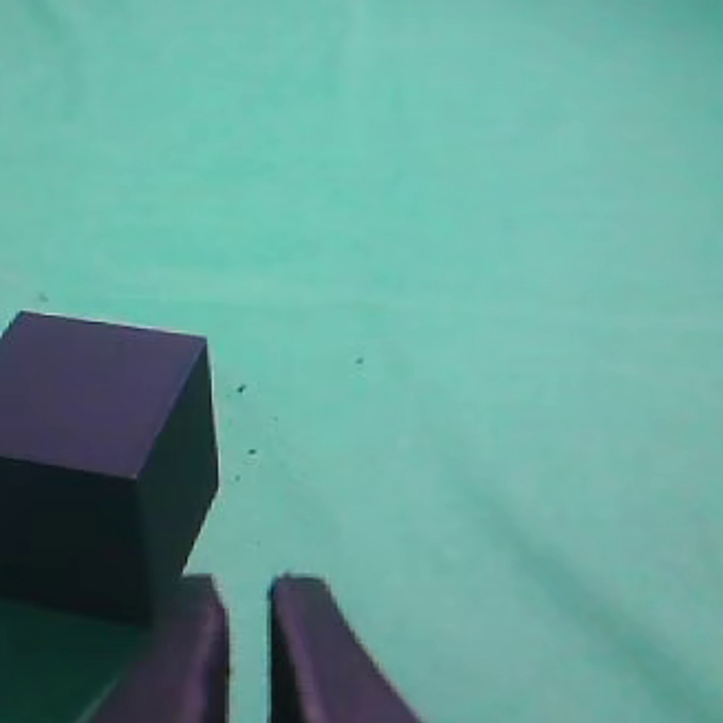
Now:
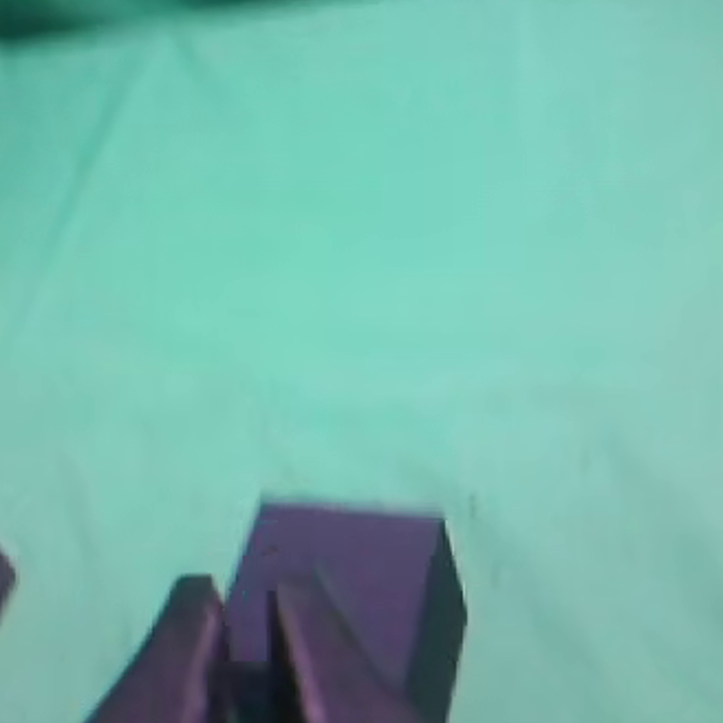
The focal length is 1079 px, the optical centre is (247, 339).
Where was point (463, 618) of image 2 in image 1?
[215, 482]
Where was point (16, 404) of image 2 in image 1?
out of view
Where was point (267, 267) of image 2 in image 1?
[73, 173]
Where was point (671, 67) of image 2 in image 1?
[490, 65]
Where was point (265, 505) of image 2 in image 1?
[22, 325]
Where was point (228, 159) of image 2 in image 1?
[51, 80]
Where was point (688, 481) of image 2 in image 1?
[456, 390]
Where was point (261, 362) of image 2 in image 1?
[48, 251]
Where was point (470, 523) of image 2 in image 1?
[238, 405]
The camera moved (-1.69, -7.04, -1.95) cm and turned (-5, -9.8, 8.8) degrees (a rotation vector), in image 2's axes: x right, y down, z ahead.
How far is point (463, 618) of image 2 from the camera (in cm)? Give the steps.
In image 1: (215, 482)
Lens distortion: small
Without the rotation = (215, 482) rotated by (5, 9.8, -8.8) degrees = (415, 377)
Disparity in y = 377 - 618 = -241 px
Pixels from centre = 377 - 339 = 38 px
Depth = (focal length * move down - pixels from centre * move ahead) / disparity = (1079 * (-7.04) - 38 * (-1.95)) / (-241) = (-7596.16 - (-74.1)) / (-241) = -7522.06 / (-241) = 31.2 cm
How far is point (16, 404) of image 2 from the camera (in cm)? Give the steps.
In image 1: out of view, so can't triangulate
Estimated depth: about 44.6 cm
